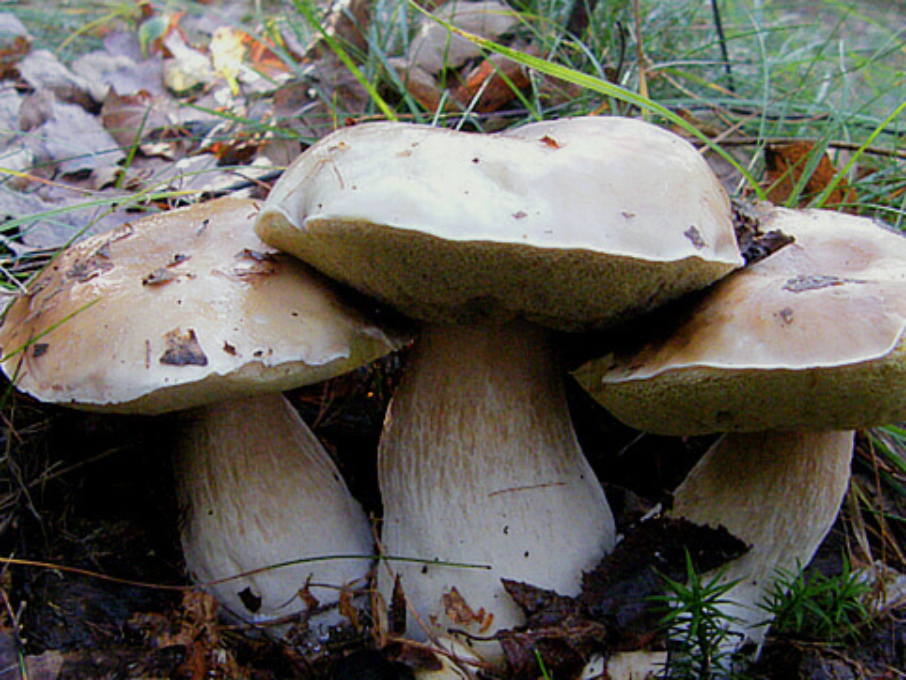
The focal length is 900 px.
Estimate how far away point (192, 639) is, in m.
0.255
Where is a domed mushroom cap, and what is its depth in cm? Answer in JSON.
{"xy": [506, 218], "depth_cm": 19.7}
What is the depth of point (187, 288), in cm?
23.1
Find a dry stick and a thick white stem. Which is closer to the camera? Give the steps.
Dry stick: at (844, 147), depth ≈ 37.5 cm
Thick white stem: at (485, 481), depth ≈ 27.5 cm
Comparison: 27.5 < 37.5
Closer to the camera: thick white stem
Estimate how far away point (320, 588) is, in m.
0.284
